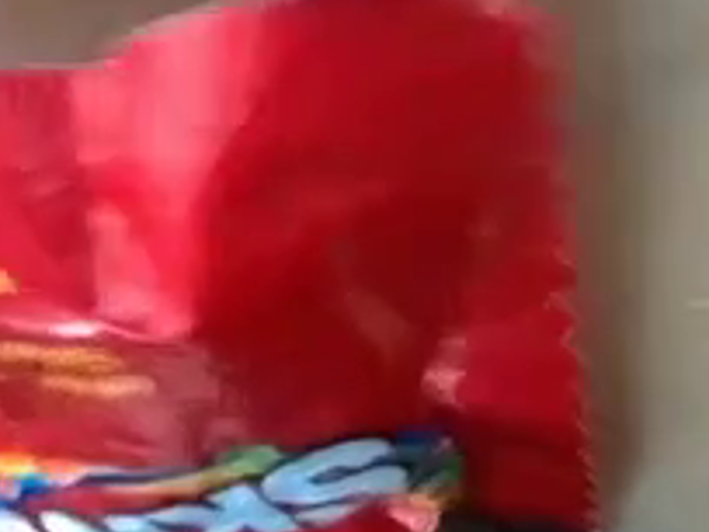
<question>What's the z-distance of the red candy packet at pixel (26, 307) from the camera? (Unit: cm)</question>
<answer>8.9 centimetres</answer>
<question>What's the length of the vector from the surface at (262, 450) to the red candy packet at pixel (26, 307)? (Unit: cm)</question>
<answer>2.2 centimetres</answer>
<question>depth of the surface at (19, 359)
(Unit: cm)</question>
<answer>9.2 centimetres</answer>
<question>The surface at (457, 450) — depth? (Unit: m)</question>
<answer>0.091 metres</answer>
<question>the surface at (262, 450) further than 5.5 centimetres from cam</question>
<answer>Yes</answer>
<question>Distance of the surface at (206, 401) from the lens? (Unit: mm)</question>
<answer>91 millimetres</answer>
